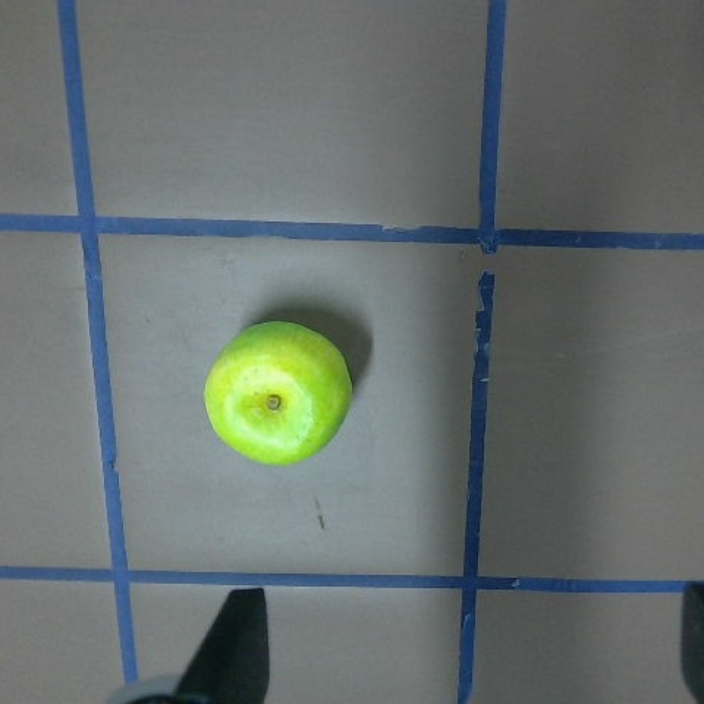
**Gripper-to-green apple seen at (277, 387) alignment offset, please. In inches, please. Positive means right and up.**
[-3.5, +0.6]

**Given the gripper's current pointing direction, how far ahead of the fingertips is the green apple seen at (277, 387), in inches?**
8.2

